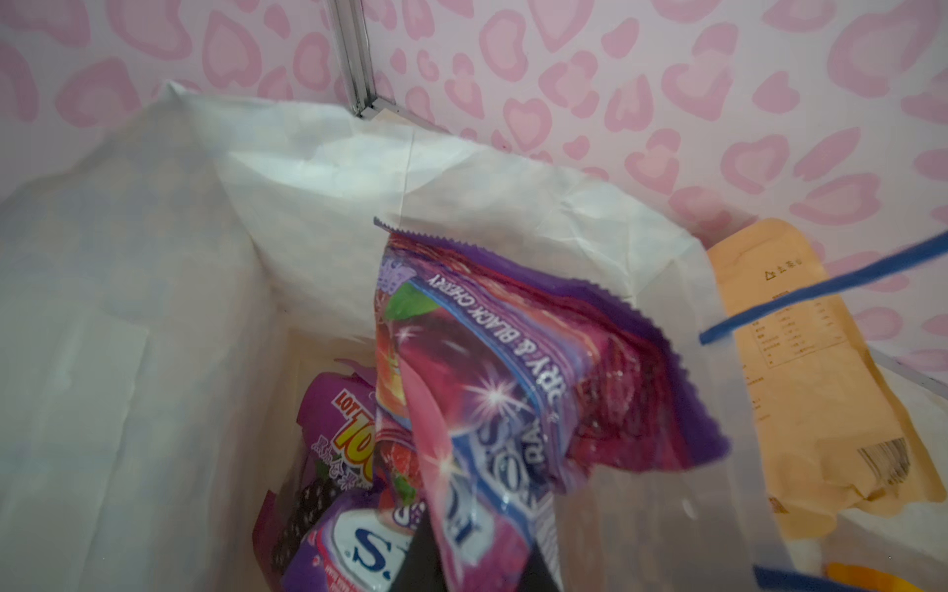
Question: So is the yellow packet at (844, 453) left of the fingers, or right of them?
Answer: Right.

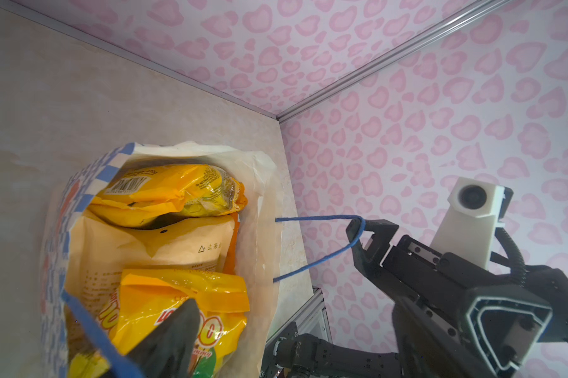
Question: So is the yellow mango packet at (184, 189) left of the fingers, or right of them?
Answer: Left.

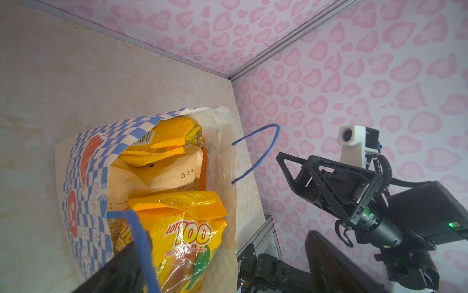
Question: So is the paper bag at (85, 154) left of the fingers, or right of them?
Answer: Left.

